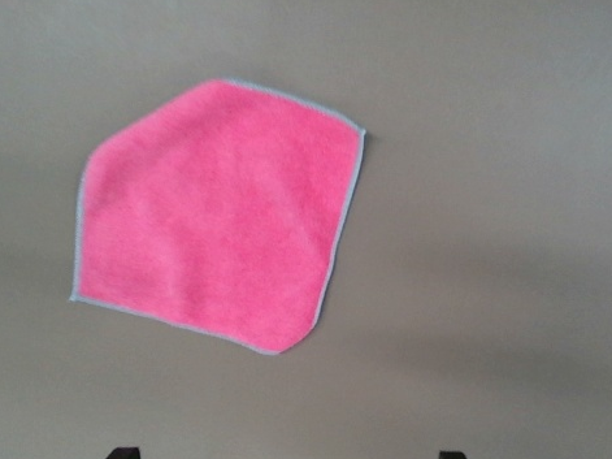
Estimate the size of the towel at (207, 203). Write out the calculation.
Physical span: about 23.8 cm
Opposite edges: (84, 170), (338, 240)
Span in pixels = sqrt((338 - 84)^2 + (240 - 170)^2) = 263 px
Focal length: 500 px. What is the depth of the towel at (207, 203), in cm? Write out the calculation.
Depth = focal length * physical span / span in pixels = 500 * 23.8 / 263 = 45.2 cm
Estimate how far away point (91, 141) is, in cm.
44.3
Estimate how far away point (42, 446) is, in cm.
54.5
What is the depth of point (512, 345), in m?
0.488
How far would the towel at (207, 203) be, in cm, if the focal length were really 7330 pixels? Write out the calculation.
Depth = focal length * physical span / span in pixels = 7330 * 23.8 / 263 = 663.3 cm
